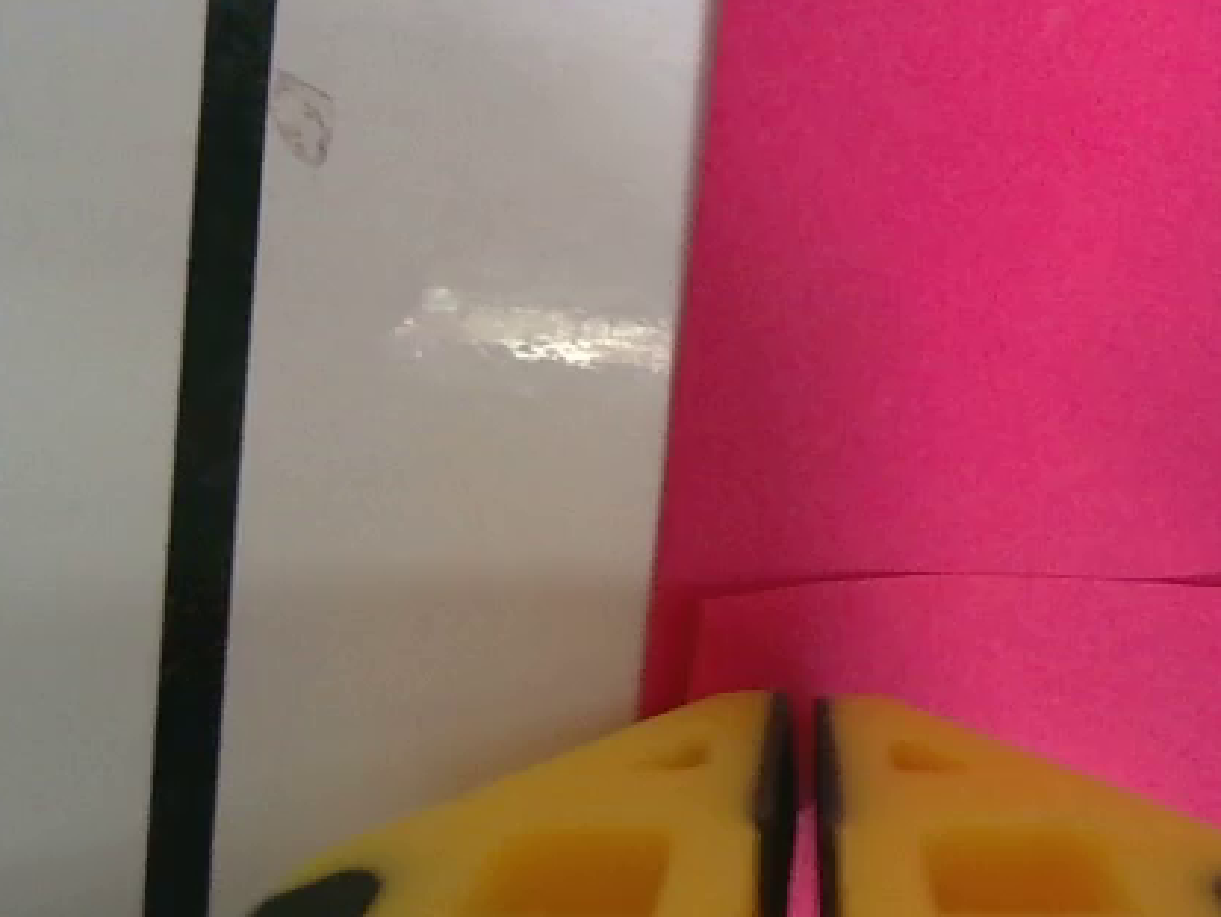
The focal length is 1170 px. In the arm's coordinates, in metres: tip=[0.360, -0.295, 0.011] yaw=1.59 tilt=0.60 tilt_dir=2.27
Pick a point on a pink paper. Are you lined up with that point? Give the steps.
Pink paper: at (1178, 219)
Going straight down, the gripper lands at: (799, 747)
Offset right in the picture ≈ 0.037 m
Offset up in the picture ≈ 0.041 m
Picture right, in the arm's axes = (cos(yaw), sin(yaw)) = (cos(1.59), sin(1.59)) = (-0.019, 1.000)
Picture up, in the arm's axes = (-sin(yaw), cos(yaw)) = (-1.000, -0.019)
Move = offset right * picture right + offset up * picture up = 0.037 * (-0.019, 1.000) + 0.041 * (-1.000, -0.019) = (-0.042, 0.036) m
Target = tip + move = (0.360, -0.295) + (-0.042, 0.036) = (0.318, -0.259) m
Distance to move = sqrt((-0.042)^2 + 0.036^2) = 0.055 m
Lined up (within 0.02 m)? 0.055 >= 0.02, so no
